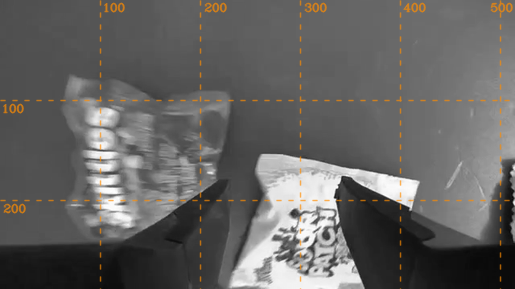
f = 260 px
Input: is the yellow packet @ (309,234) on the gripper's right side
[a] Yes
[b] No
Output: [a]
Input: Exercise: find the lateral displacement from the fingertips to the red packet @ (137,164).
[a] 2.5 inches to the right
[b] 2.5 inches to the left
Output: [b]
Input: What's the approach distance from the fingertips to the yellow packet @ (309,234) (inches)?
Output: 0.2 inches
